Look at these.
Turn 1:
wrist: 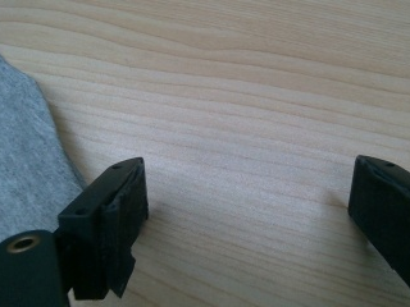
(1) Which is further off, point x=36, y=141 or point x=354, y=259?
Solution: Point x=36, y=141
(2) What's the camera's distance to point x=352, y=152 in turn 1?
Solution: 11.4 cm
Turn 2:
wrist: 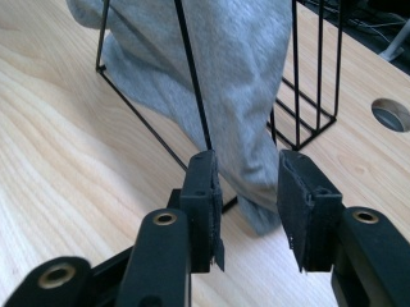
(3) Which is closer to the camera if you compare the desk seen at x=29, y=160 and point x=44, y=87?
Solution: The desk seen at x=29, y=160
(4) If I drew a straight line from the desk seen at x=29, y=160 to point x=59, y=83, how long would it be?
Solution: 8.5 cm
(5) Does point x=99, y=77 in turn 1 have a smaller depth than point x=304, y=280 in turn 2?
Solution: Yep
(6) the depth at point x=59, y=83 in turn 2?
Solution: 27.4 cm
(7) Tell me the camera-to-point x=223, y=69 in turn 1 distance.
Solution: 14.1 cm
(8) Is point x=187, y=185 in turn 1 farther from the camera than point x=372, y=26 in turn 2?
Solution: Nope
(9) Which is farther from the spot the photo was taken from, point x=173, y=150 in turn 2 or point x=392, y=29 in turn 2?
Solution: Point x=392, y=29 in turn 2
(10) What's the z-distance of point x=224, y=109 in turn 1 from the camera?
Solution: 12.9 cm
